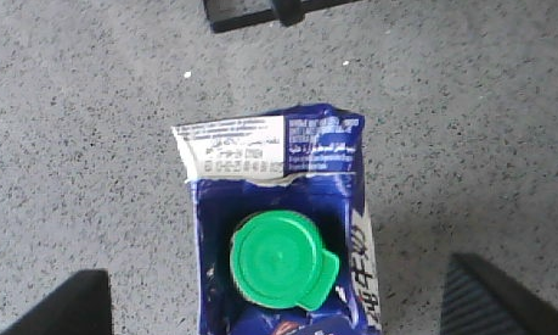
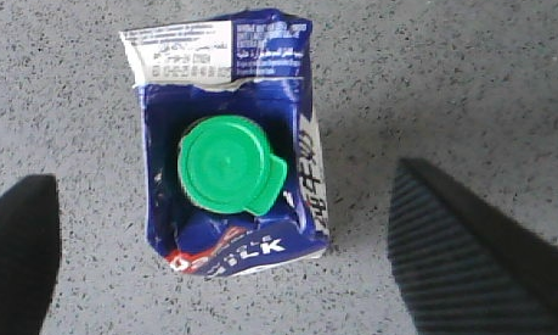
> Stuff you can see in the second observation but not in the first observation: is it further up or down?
down
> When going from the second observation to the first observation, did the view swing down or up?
up
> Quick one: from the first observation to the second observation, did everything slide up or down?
up
